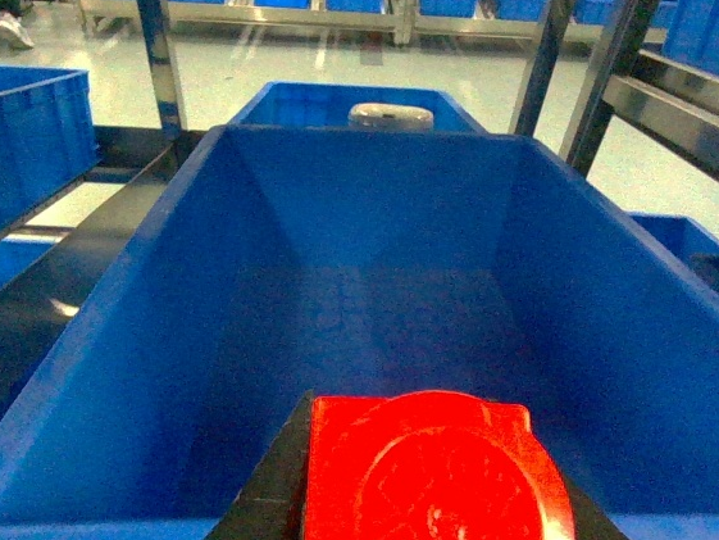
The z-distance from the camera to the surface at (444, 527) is 6.1 cm.
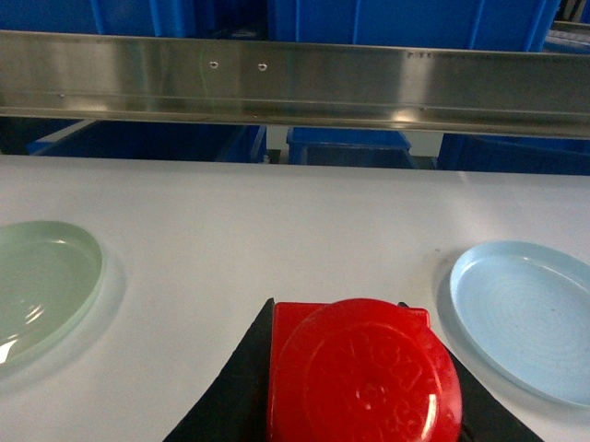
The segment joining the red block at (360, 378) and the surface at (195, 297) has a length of 32.8 cm.
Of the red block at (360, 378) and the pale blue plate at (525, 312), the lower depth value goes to the red block.
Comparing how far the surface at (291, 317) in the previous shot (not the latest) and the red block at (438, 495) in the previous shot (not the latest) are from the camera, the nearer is the red block at (438, 495) in the previous shot (not the latest).
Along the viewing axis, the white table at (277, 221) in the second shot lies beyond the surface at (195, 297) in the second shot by 9.4 cm.
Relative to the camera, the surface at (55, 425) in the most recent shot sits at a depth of 27.0 cm.
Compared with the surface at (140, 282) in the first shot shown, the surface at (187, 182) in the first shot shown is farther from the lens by 11.6 cm.
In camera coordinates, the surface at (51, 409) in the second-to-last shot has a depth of 19.7 cm.
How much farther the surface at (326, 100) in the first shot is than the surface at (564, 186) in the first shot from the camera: 50.5 cm.
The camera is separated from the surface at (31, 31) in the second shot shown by 38.3 cm.
